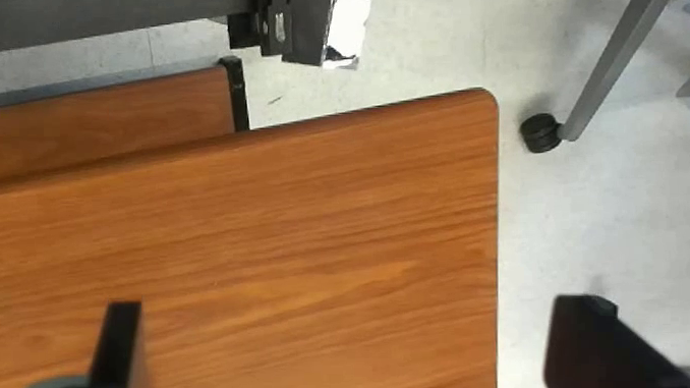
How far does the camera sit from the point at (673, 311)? About 181.9 centimetres
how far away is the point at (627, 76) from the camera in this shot About 157.2 centimetres
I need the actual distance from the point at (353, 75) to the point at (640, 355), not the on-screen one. About 125.6 centimetres
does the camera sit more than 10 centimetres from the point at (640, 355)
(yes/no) Yes
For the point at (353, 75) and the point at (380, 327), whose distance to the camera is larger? The point at (353, 75)
